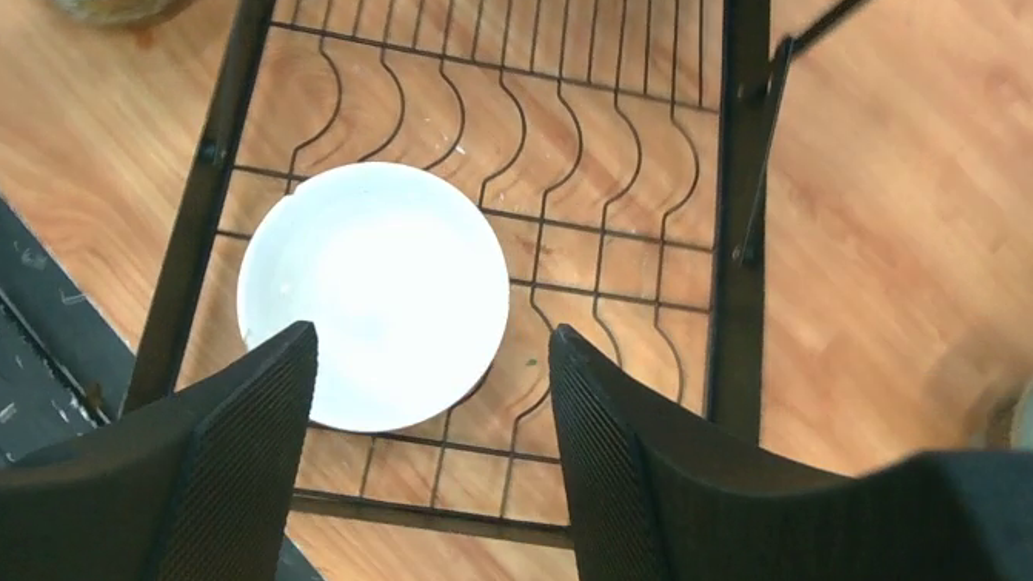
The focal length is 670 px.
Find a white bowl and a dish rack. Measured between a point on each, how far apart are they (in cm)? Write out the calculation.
White bowl: pixel (374, 255), depth ≈ 30.8 cm
Dish rack: pixel (505, 37), depth ≈ 42.2 cm
Gap in the image plane ≈ 15.4 cm
Depth gap = 42.2 − 30.8 = 11.4 cm
Distance = √(gap in the image plane² + depth gap²) = √(15.4² + 11.4²) = 19.2 cm
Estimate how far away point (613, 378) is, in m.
0.108
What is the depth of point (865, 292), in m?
0.413
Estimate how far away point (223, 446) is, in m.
0.091
